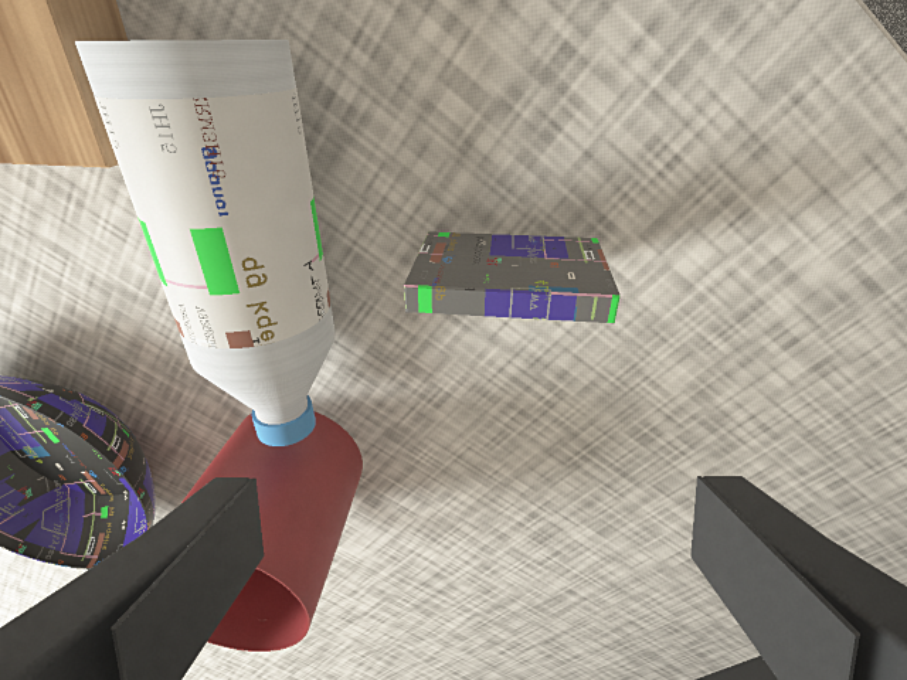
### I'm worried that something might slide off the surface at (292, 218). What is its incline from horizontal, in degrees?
approx. 70 deg

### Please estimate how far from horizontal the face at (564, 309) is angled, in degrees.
approx. 0 deg

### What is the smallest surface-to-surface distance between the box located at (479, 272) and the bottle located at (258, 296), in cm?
approx. 4.2 cm

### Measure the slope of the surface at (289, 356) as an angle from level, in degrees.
approx. 46 deg

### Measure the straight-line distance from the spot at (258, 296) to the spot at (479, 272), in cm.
approx. 8.5 cm

